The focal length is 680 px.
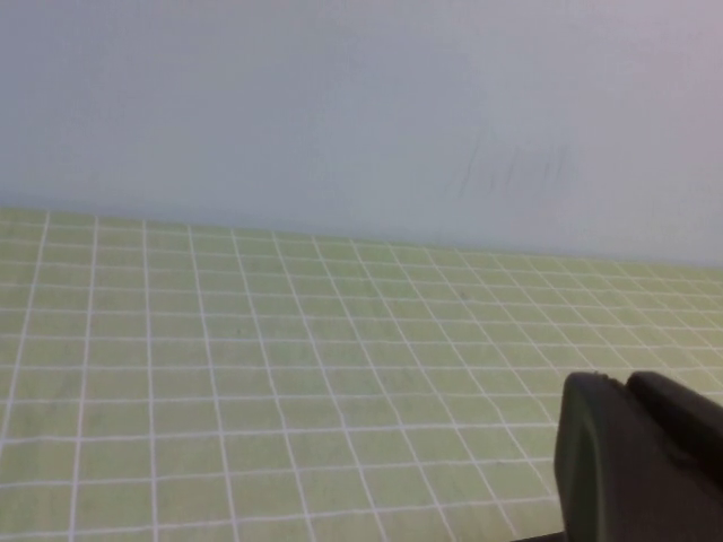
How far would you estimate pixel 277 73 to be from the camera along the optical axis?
743 mm

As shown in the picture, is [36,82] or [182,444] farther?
[36,82]

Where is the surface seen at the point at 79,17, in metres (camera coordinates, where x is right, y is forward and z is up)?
(-0.270, 0.671, 0.258)

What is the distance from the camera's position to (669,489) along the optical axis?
7.7cm

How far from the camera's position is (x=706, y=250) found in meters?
1.053

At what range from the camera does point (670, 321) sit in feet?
2.813

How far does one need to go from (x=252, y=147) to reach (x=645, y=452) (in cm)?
74.1

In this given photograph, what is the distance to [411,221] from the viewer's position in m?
0.894

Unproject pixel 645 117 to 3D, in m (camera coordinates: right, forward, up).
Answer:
(0.370, 0.883, 0.210)

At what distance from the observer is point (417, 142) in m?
0.828

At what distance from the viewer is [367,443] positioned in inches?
21.45

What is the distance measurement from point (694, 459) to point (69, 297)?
63.5 cm

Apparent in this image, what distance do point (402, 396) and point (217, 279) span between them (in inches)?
9.62

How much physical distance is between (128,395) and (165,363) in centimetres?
5.2

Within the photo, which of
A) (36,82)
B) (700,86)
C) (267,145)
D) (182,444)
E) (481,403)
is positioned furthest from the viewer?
(700,86)

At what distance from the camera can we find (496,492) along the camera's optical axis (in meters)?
0.525

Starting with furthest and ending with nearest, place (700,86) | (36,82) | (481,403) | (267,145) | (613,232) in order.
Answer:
(613,232), (700,86), (267,145), (36,82), (481,403)

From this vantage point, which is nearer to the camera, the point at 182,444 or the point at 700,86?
the point at 182,444

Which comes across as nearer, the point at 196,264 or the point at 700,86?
the point at 196,264

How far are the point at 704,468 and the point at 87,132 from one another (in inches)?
29.83

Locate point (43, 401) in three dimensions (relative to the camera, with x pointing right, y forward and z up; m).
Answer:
(-0.234, 0.513, -0.090)

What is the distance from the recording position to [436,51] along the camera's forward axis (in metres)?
0.766

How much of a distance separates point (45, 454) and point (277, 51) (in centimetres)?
46.4
